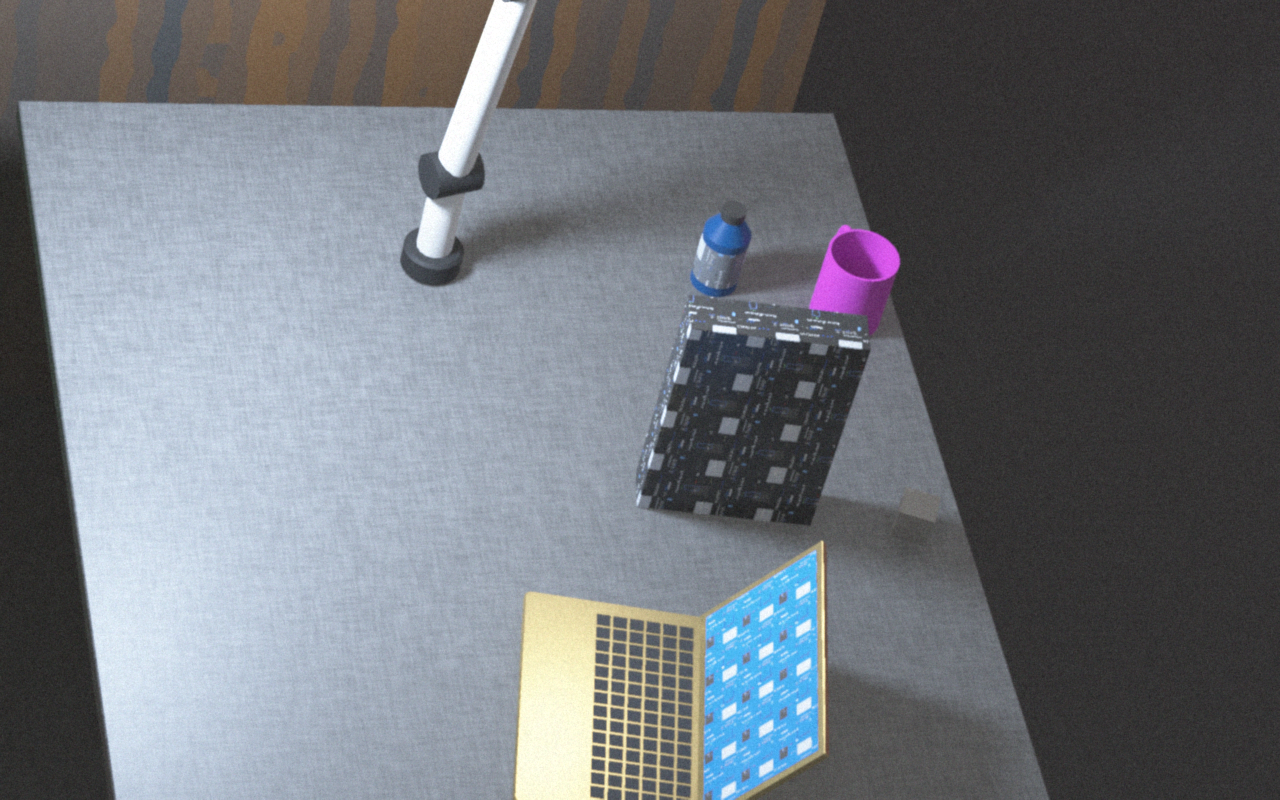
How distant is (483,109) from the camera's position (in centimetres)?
496.3

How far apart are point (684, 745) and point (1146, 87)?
2.338 m

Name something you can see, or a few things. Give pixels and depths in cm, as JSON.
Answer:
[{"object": "bottle", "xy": [722, 251], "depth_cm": 520.6}, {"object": "mug", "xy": [856, 275], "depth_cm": 529.4}]

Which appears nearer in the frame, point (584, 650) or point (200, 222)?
point (584, 650)

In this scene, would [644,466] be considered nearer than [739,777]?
No

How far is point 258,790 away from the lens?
4.602 metres

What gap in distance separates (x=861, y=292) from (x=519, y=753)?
2.696ft

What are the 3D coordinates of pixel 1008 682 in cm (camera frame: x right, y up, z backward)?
(42.0, -32.2, -492.4)

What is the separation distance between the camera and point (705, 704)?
15.691ft

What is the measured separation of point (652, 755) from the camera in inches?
186.13

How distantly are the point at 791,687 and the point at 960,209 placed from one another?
1.940 meters

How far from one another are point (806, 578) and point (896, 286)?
5.375 ft

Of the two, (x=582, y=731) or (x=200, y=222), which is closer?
(x=582, y=731)

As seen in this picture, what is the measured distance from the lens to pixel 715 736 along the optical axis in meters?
4.736

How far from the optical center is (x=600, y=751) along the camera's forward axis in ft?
15.475

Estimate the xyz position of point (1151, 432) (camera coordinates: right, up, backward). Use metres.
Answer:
(0.740, -0.047, -6.253)

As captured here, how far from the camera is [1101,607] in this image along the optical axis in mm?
5994

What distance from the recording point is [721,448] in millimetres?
4928
